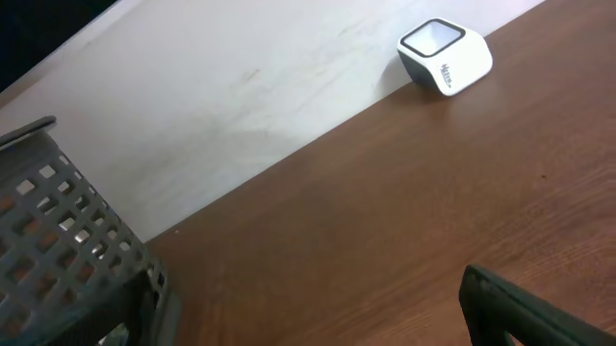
1. What's the distance from my viewpoint to the grey gridded basket seen at (73, 251) (m)?
About 0.338 m from the camera.
2. In the photo, does the grey gridded basket seen at (73, 251) appear to the left of the hand?
yep
